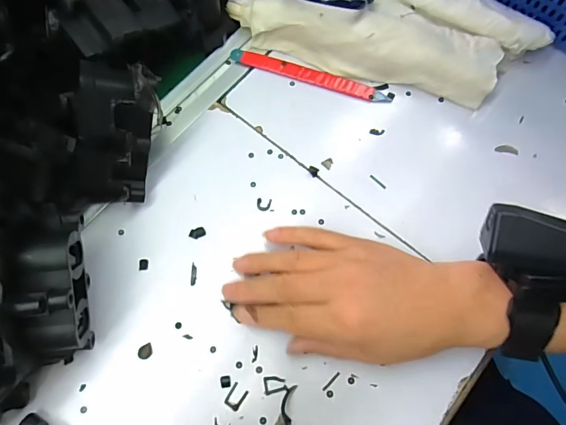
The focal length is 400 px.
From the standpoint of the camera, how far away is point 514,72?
0.37m

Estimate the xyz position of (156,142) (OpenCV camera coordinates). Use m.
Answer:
(-0.110, -0.062, 0.354)

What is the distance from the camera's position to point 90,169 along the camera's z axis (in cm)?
29.4

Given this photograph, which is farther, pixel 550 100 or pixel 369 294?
pixel 550 100

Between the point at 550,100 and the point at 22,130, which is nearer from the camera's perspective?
the point at 22,130

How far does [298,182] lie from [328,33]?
138 millimetres

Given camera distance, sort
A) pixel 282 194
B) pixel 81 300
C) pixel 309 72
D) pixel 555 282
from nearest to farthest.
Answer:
pixel 555 282
pixel 81 300
pixel 282 194
pixel 309 72

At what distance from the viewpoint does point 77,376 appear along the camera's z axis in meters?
0.29

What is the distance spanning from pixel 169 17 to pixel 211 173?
0.447 ft

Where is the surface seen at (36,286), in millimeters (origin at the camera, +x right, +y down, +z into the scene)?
(-153, 46, 251)

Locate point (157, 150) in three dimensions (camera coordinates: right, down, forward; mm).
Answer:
(-109, -54, 352)

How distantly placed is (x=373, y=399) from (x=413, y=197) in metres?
0.16

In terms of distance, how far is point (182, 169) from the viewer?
347mm

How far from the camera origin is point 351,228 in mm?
328

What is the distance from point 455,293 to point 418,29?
23.1 cm

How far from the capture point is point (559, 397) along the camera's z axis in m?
0.39

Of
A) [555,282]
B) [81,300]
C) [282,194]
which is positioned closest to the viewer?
[555,282]

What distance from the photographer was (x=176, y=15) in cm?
34.7

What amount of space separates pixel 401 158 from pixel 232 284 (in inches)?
6.98

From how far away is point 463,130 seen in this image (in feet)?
1.17

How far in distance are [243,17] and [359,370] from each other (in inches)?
12.77

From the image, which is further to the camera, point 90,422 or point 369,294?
point 90,422

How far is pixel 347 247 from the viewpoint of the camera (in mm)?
288
